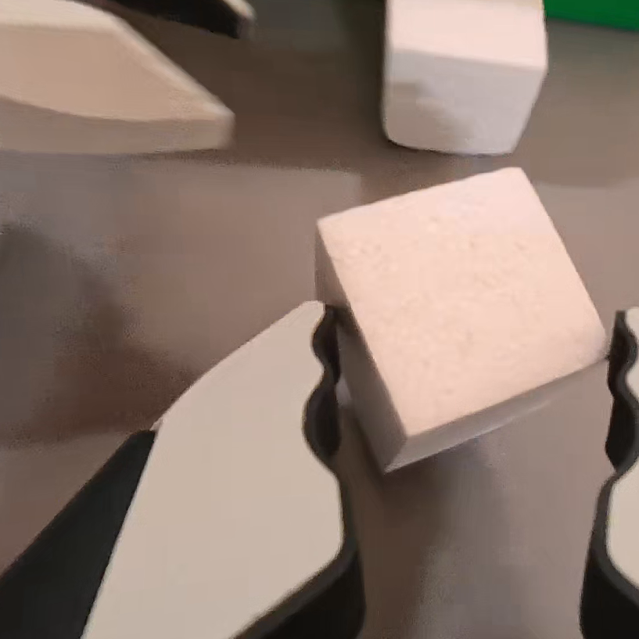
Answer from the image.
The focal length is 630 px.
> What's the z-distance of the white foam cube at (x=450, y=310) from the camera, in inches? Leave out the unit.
5.0
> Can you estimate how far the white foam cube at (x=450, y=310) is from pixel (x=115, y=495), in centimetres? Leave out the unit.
6.9
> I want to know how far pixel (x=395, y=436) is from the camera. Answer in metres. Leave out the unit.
0.128
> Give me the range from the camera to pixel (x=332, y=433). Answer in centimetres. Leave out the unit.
10.8
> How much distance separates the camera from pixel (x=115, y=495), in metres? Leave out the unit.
0.089
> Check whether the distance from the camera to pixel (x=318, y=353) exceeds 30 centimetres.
no
